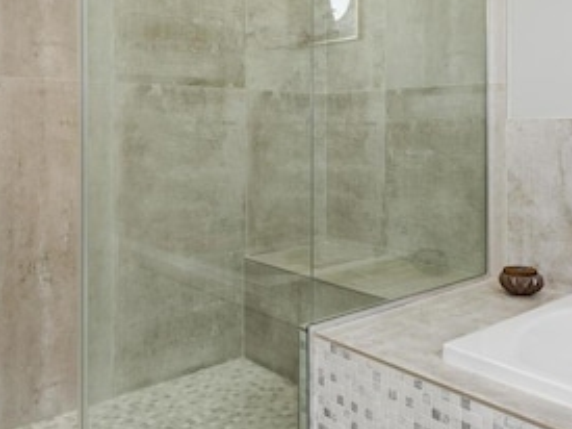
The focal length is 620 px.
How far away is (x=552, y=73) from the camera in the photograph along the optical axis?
7.28 feet

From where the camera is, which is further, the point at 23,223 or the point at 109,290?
the point at 23,223

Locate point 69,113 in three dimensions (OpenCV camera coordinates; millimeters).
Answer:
(-821, -396, 2362)

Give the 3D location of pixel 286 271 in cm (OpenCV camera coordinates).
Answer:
(0, 16, 186)

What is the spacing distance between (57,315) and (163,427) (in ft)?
3.32

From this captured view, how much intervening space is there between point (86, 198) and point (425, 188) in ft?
4.68

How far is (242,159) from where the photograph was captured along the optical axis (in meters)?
1.68

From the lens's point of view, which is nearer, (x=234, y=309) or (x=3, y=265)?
(x=234, y=309)

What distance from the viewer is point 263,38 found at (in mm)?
1671

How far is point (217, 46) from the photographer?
5.13 feet

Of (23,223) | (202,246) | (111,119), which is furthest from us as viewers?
(23,223)

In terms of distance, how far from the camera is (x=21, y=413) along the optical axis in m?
2.37

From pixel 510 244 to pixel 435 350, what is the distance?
879mm

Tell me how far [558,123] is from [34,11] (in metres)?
1.96

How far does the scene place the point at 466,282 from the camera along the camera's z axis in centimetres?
241

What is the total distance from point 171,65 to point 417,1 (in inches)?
47.8

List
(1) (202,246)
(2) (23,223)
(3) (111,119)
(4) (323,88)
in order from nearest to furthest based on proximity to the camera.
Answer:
(3) (111,119), (1) (202,246), (4) (323,88), (2) (23,223)

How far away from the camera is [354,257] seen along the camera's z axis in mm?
2196

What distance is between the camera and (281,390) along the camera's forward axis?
184 centimetres

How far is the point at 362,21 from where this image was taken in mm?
2154

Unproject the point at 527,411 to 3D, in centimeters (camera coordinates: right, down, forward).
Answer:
(51, 40, 135)

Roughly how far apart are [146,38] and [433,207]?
138cm

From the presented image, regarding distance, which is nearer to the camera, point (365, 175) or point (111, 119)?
point (111, 119)
